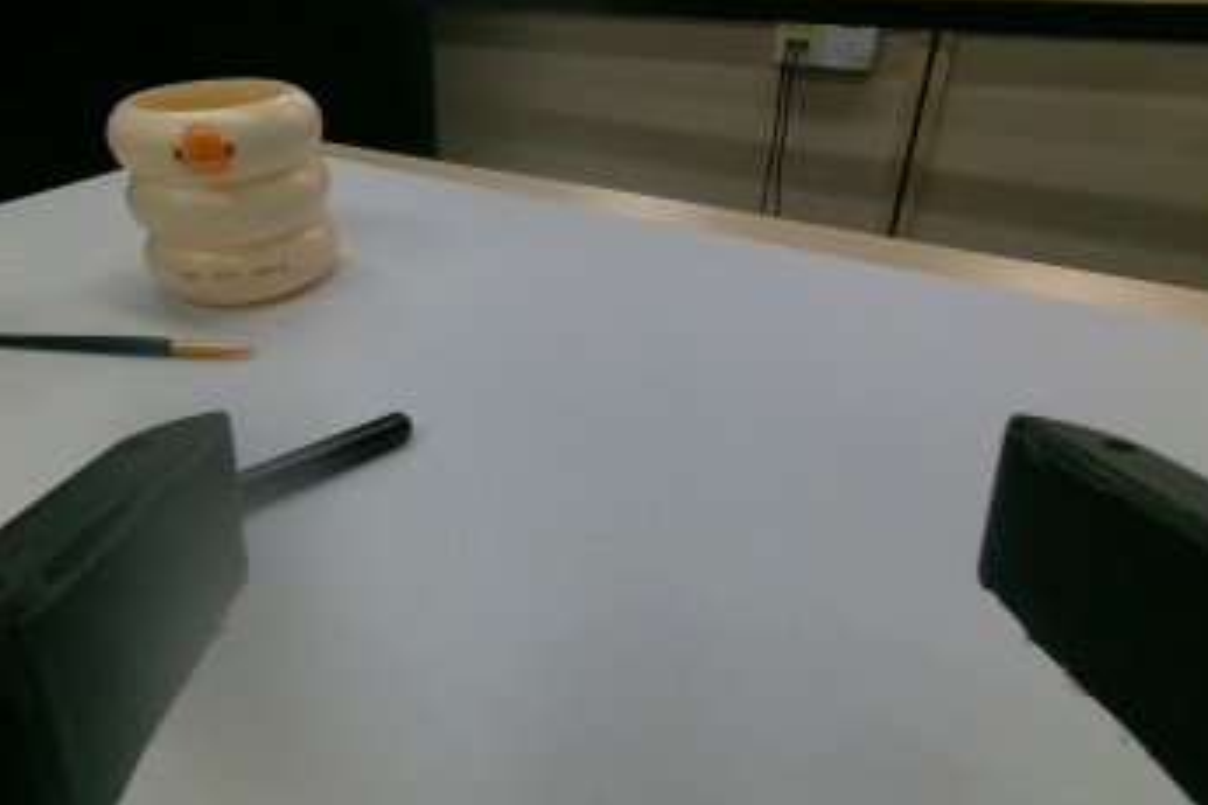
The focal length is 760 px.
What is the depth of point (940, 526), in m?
0.245
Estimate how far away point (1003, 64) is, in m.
1.257
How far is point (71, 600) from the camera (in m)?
0.060
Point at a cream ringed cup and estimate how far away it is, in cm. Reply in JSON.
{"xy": [222, 187], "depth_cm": 36.1}
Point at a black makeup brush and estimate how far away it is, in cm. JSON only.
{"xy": [330, 453], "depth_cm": 27.4}
